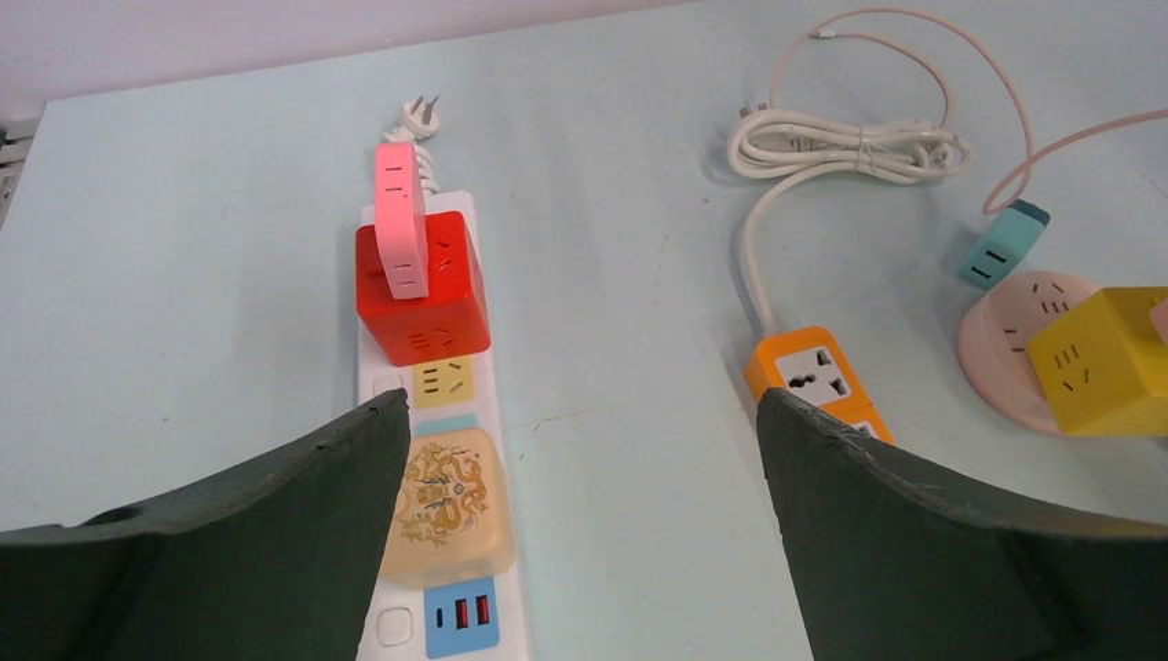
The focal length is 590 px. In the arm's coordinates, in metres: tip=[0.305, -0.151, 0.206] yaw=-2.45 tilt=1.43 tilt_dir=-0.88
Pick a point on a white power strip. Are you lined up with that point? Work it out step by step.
White power strip: at (395, 620)
Spot straight below the gripper: (592, 562)
Gap right in the image ≈ -0.092 m
Gap up in the image ≈ -0.031 m
Image right, in the arm's axes = (cos(yaw), sin(yaw)) = (cos(-2.45), sin(-2.45)) = (-0.770, -0.638)
Image up, in the arm's axes = (-sin(yaw), cos(yaw)) = (0.638, -0.770)
Move = gap right × image right + gap up × image up = -0.092 × (-0.770, -0.638) + (-0.031) × (0.638, -0.770) = (0.051, 0.083) m
Goal = tip + move = (0.305, -0.151) + (0.051, 0.083) = (0.356, -0.068) m
Length of the move = √(0.051² + 0.083²) = 0.097 m
Lined up (within 0.02 m)? 0.097 ≥ 0.02, so no
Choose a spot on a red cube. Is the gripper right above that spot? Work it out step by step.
Red cube: at (427, 329)
Spot straight below the gripper: (592, 562)
Gap right in the image ≈ -0.087 m
Gap up in the image ≈ 0.105 m
Image right, in the arm's axes = (cos(yaw), sin(yaw)) = (cos(-2.45), sin(-2.45)) = (-0.770, -0.638)
Image up, in the arm's axes = (-sin(yaw), cos(yaw)) = (0.638, -0.770)
Move = gap right × image right + gap up × image up = -0.087 × (-0.770, -0.638) + 0.105 × (0.638, -0.770) = (0.134, -0.025) m
Goal = tip + move = (0.305, -0.151) + (0.134, -0.025) = (0.439, -0.176) m
Length of the move = √(0.134² + (-0.025)²) = 0.136 m
Lined up (within 0.02 m)? 0.136 ≥ 0.02, so no
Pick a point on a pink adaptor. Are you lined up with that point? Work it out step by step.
Pink adaptor: at (400, 205)
Spot straight below the gripper: (592, 562)
Gap right in the image ≈ -0.081 m
Gap up in the image ≈ 0.119 m
Image right, in the arm's axes = (cos(yaw), sin(yaw)) = (cos(-2.45), sin(-2.45)) = (-0.770, -0.638)
Image up, in the arm's axes = (-sin(yaw), cos(yaw)) = (0.638, -0.770)
Move = gap right × image right + gap up × image up = -0.081 × (-0.770, -0.638) + 0.119 × (0.638, -0.770) = (0.138, -0.040) m
Goal = tip + move = (0.305, -0.151) + (0.138, -0.040) = (0.443, -0.191) m
Length of the move = √(0.138² + (-0.040)²) = 0.144 m
Lined up (within 0.02 m)? 0.144 ≥ 0.02, so no
